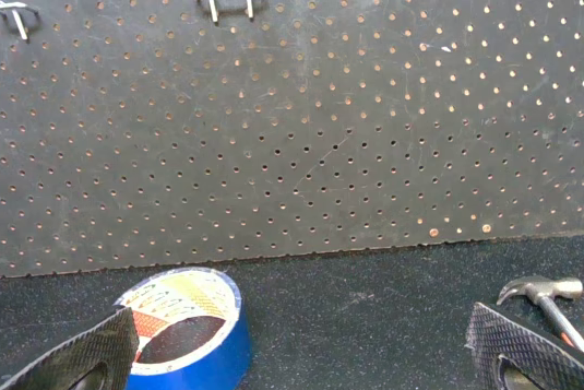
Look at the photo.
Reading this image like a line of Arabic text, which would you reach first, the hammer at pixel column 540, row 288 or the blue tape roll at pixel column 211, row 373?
the hammer

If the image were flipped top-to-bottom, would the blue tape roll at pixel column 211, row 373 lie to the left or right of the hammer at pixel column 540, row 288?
left

